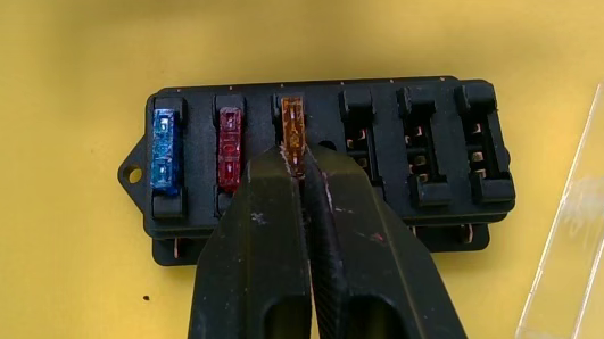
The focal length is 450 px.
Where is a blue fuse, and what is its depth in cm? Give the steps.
Location: (166, 150)
Opposite edges: (165, 109), (165, 195)
Size in the image = 195 - 109 = 86 px
Real size ≈ 2.1 cm
Distance from the camera = focal length * real size / size in the image = 450 * 2.1 / 86 = 11.0 cm
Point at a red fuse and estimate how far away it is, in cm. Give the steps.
Location: (229, 150)
Opposite edges: (228, 192), (231, 107)
Size in the image = sqrt((231 - 228)^2 + (192 - 107)^2) = 85 px
Real size ≈ 2.1 cm
Distance from the camera = focal length * real size / size in the image = 450 * 2.1 / 85 = 11.1 cm
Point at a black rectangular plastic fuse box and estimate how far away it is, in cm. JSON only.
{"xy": [324, 116], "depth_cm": 11.7}
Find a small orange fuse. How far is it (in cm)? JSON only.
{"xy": [289, 123], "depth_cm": 10.9}
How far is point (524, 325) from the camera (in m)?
0.123
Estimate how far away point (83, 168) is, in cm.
13.3
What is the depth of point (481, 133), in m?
0.116
